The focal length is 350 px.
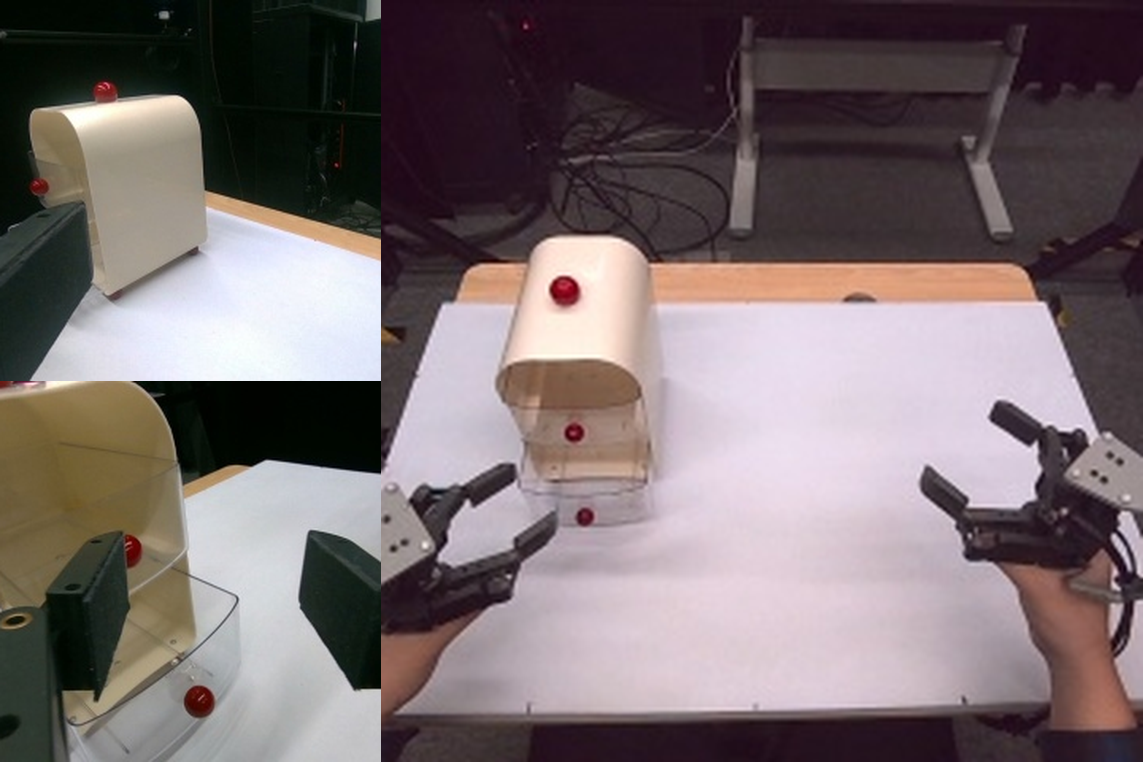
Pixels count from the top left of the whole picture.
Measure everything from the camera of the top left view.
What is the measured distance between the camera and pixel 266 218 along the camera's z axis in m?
0.626

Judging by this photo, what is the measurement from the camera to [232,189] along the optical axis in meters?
1.783

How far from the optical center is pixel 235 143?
173.3 cm

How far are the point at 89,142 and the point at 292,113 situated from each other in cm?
106.6

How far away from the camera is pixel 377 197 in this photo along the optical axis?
197.5cm

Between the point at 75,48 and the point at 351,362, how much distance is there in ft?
4.325

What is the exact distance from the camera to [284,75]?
159.9 cm

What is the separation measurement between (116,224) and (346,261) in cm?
29.2

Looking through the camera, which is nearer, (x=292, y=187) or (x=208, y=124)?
(x=208, y=124)

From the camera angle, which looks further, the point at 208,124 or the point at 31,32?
the point at 208,124

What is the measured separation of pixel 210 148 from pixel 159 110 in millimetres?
1269

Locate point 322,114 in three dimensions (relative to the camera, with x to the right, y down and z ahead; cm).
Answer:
(46.9, -26.7, 118.0)

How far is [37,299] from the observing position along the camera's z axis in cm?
7.3

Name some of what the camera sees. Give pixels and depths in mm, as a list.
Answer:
- cream arched cabinet (135, 183): 379 mm

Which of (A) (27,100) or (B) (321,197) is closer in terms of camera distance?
(A) (27,100)

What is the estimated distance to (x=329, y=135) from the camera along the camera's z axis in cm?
214.6

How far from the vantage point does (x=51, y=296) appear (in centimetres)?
7.8

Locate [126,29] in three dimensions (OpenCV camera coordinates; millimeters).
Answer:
(-254, -647, 1405)
